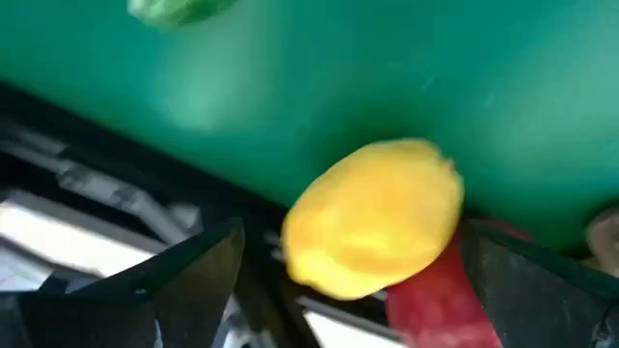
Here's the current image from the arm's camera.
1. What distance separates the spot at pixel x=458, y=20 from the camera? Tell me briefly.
That's 9.6 cm.
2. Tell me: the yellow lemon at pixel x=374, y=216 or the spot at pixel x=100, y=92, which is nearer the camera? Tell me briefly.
The yellow lemon at pixel x=374, y=216, by the look of it.
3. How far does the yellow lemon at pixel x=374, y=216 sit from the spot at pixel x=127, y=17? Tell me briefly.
Looks like 11.2 cm.
